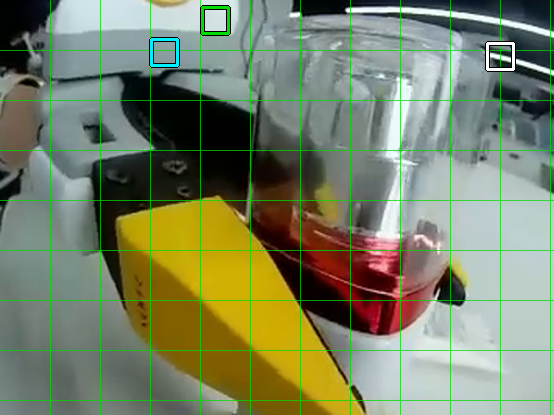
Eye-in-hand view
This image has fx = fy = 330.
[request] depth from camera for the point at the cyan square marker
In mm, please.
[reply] 113 mm
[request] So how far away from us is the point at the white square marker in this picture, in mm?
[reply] 3958 mm
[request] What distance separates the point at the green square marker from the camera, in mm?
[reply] 119 mm
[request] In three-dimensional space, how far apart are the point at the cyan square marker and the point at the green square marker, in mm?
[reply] 24 mm
